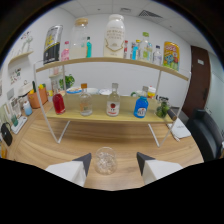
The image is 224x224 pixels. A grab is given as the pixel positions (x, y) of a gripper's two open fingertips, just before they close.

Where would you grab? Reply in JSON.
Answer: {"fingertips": [[91, 161], [119, 161]]}

